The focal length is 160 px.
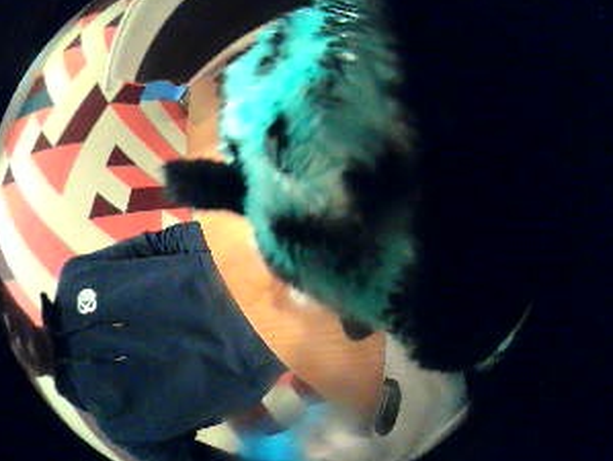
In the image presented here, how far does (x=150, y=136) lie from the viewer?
898 millimetres

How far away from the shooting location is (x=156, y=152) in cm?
96.3

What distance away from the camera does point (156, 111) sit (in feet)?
3.027

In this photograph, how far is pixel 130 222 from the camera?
0.644 metres

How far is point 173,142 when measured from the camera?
3.713ft

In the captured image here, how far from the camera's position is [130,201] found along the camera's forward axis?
68.3 cm

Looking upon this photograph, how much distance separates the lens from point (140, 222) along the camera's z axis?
2.333 ft
